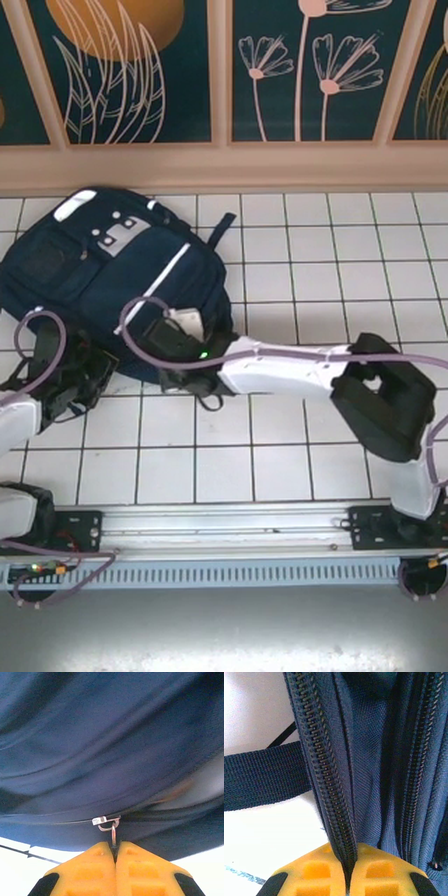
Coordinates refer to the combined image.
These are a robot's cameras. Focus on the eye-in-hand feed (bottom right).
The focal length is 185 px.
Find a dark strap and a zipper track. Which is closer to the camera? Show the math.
Dark strap: pixel (245, 781), depth ≈ 8.5 cm
Zipper track: pixel (327, 775), depth ≈ 6.4 cm
Depths: 6.4 < 8.5
Closer: zipper track
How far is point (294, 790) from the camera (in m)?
0.095
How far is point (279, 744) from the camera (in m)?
0.093
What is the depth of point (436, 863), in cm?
13.3
